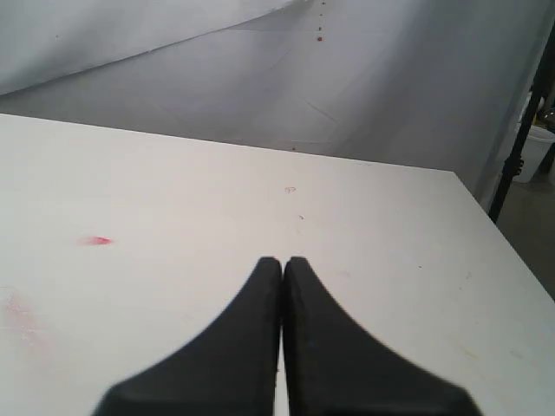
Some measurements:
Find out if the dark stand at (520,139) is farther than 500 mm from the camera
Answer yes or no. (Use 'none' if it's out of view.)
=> Yes.
